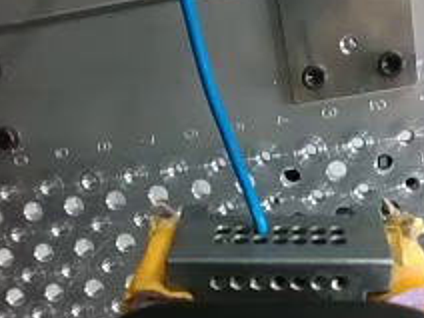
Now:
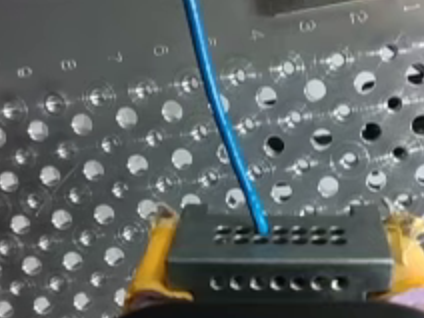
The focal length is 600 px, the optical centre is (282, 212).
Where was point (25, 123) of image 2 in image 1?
[61, 198]
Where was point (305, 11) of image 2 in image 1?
[327, 100]
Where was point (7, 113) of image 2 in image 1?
[44, 189]
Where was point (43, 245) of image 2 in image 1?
[75, 312]
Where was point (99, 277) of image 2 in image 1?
out of view
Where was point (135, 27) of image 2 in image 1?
[167, 112]
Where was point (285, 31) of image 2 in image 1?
[308, 117]
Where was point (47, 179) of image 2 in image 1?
[80, 250]
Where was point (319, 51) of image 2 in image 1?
[340, 135]
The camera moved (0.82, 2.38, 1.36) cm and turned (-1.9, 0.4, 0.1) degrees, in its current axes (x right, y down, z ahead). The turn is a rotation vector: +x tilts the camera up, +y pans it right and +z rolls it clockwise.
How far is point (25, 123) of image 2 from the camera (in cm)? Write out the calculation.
In image 1: (61, 198)
Lens distortion: small
With the camera's turn undone = (61, 198) rotated by (1.9, -0.4, -0.1) degrees = (56, 178)
Parallax in y = 178 - 123 = 55 px
Pixels from centre = 178 - 212 = -34 px
Depth = (focal length * move down - pixels from centre * move ahead) / parallax = (600 * 2.38 - (-34) * 1.36) / 55 = (1428 - (-46.24)) / 55 = 1474.24 / 55 = 26.8 cm
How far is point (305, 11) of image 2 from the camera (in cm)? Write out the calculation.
In image 1: (327, 100)
Lens distortion: small
With the camera's turn undone = (327, 100) rotated by (1.9, -0.4, -0.1) degrees = (323, 79)
Parallax in y = 79 - 11 = 68 px
Pixels from centre = 79 - 212 = -133 px
Depth = (focal length * move down - pixels from centre * move ahead) / parallax = (600 * 2.38 - (-133) * 1.36) / 68 = (1428 - (-180.88)) / 68 = 1608.88 / 68 = 23.7 cm
